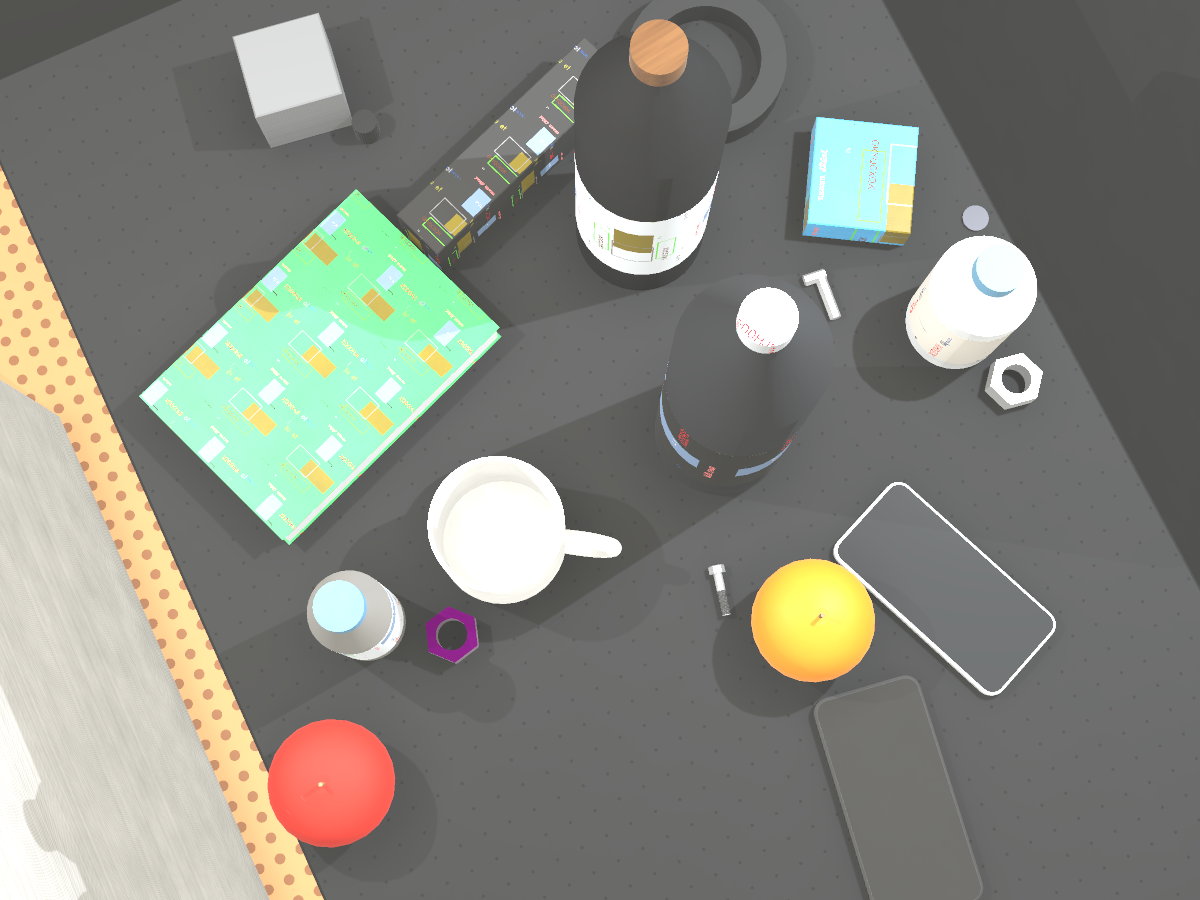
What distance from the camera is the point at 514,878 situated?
43.35 inches

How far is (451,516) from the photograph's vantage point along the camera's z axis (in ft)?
3.729

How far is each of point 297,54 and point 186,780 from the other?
90.1 cm

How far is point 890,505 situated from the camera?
113.6 centimetres

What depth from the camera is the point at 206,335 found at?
113.3 centimetres

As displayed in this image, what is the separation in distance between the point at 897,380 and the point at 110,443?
1117mm

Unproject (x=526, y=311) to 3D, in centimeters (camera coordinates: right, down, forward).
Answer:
(-5.0, -9.5, 116.5)

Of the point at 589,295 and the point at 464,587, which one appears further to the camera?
the point at 589,295

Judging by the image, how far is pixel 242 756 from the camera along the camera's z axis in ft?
6.270

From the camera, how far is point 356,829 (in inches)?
41.33

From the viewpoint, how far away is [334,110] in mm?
1152

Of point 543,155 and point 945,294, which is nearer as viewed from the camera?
point 945,294

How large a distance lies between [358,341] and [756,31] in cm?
34.7

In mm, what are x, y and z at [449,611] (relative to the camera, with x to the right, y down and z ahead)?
(-98, 105, 1113)

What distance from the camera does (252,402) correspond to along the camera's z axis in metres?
1.125

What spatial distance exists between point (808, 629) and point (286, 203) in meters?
0.461

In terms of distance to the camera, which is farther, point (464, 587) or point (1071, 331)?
point (1071, 331)
